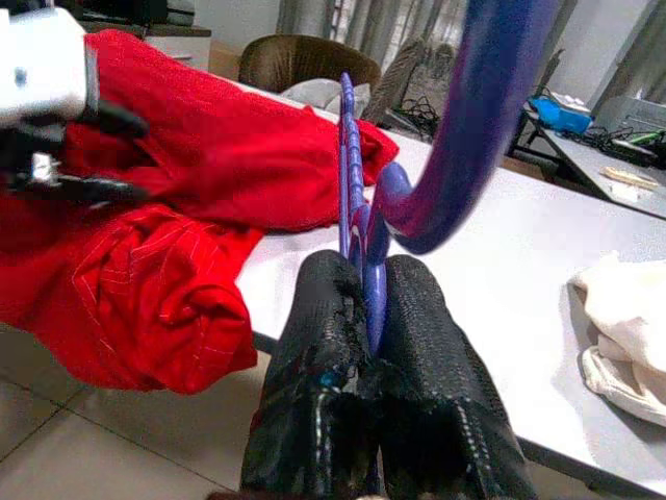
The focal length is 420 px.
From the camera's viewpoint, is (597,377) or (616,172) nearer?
(597,377)

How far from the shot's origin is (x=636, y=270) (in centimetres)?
46.2

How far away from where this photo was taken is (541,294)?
44.6cm

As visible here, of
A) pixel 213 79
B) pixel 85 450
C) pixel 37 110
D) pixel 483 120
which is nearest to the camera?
pixel 483 120

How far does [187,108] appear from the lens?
35.9cm

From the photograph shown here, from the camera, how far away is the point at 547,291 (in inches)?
17.89

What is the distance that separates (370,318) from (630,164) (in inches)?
61.02

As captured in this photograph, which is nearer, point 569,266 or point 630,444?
point 630,444

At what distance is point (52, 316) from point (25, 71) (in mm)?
157

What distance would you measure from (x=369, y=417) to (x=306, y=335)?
1.5cm

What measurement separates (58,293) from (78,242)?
3.6 cm

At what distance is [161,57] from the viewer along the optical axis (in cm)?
37.7

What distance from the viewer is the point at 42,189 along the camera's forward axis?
0.266 m

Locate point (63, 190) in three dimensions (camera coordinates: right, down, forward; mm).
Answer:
(-172, -36, 277)

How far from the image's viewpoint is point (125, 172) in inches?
13.80

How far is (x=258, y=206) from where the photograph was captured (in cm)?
38.1

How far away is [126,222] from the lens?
0.304 meters

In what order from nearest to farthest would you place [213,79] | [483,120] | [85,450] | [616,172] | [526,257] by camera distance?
[483,120] < [213,79] < [526,257] < [85,450] < [616,172]

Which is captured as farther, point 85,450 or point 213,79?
point 85,450

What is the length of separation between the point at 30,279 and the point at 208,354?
0.130 meters

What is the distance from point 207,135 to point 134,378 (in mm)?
201

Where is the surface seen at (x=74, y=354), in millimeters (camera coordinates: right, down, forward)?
(-179, 76, 299)

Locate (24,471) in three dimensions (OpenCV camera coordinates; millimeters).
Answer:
(-577, 424, 818)
